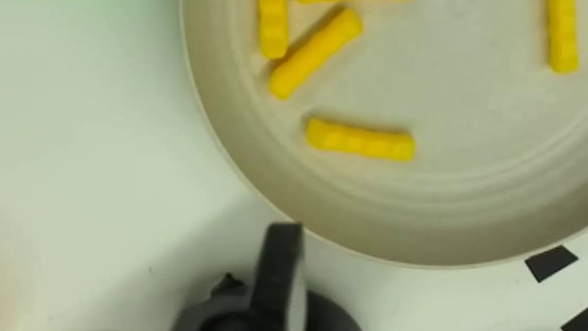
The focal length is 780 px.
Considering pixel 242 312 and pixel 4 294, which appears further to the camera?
pixel 4 294

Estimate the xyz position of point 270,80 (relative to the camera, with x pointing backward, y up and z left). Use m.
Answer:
(-0.363, 0.039, 0.010)

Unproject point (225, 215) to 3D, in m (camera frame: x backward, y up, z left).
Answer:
(-0.405, -0.025, 0.034)

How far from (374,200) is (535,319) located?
126 millimetres

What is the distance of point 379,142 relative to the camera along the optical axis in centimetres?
37.4

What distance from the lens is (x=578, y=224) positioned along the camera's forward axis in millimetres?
380

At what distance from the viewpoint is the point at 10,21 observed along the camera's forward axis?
363 mm

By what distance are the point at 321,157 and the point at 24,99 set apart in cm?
14.2

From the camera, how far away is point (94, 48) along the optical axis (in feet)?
1.208

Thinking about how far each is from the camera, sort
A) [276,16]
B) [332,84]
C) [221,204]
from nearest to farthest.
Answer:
[276,16], [332,84], [221,204]

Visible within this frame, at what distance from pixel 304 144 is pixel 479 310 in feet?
0.467

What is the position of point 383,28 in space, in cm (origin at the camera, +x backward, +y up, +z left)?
(-36.4, 6.5, -4.2)

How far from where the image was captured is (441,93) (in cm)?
37.7

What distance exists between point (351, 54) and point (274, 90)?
1.60 inches

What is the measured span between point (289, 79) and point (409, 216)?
95 millimetres

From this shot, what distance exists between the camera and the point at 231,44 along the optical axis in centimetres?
36.2

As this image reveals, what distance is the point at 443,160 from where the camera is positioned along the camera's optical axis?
0.390 metres

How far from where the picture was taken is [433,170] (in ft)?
1.285

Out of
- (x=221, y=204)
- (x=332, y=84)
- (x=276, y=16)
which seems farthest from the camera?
(x=221, y=204)

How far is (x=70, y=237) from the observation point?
407mm

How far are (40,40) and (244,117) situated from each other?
99mm
